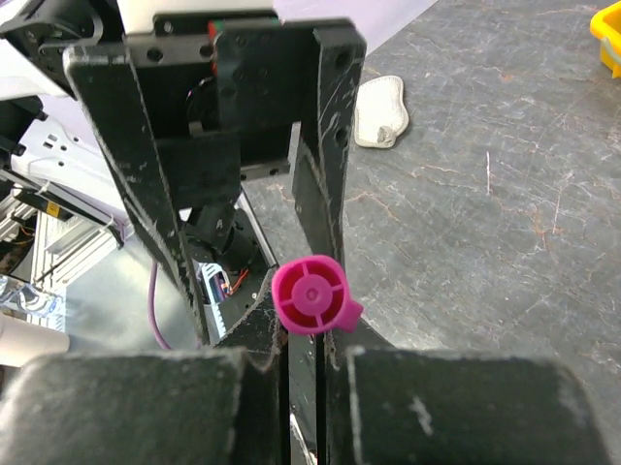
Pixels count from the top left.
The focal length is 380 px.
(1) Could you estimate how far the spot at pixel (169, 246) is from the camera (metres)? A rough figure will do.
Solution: 0.16 m
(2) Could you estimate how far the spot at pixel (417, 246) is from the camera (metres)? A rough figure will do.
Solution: 0.49 m
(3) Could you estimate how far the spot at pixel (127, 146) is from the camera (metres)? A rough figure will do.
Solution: 0.14 m
